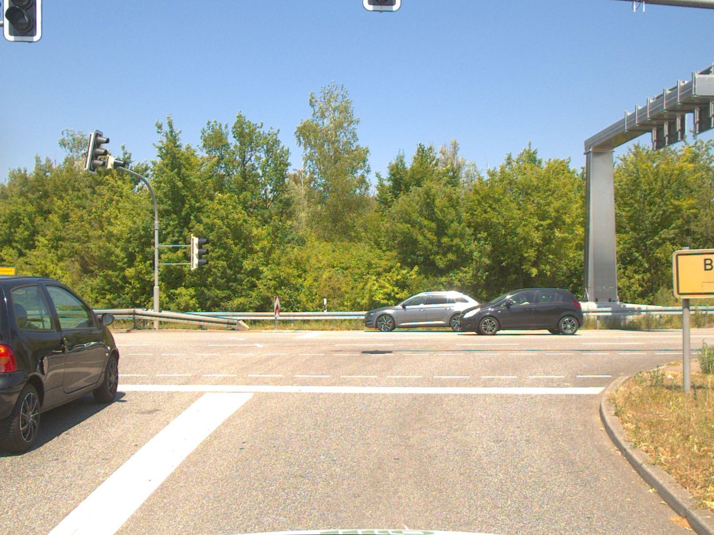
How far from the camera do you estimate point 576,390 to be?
9139 mm

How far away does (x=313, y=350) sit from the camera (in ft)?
50.0

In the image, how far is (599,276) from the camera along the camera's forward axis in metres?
32.3

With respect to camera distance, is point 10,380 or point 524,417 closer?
point 10,380

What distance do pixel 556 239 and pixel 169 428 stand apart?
96.4 feet

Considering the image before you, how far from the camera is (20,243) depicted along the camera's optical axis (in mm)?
45459

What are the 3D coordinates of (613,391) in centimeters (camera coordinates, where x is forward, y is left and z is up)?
(841, -296, -136)

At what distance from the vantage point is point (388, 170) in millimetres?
38880

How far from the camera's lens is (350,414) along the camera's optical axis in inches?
301

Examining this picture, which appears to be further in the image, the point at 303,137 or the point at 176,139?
the point at 303,137

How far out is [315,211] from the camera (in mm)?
43979

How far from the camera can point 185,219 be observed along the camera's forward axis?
124 feet

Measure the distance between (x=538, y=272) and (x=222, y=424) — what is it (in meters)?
33.2

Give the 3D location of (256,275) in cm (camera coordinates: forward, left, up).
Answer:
(3567, 500, -38)

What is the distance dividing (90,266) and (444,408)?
120 ft

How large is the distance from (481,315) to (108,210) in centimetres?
2478

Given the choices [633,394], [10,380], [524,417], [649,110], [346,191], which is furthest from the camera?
[346,191]

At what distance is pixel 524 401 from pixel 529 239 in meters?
24.7

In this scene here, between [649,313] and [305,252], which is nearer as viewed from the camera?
[649,313]

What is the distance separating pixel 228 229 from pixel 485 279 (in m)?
13.6

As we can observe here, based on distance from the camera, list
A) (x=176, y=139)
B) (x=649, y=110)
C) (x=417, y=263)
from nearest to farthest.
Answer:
(x=649, y=110), (x=417, y=263), (x=176, y=139)

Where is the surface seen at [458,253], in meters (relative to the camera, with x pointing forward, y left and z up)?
(33.00, -4.62, 0.59)

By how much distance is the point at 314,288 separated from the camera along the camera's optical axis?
35.4 m
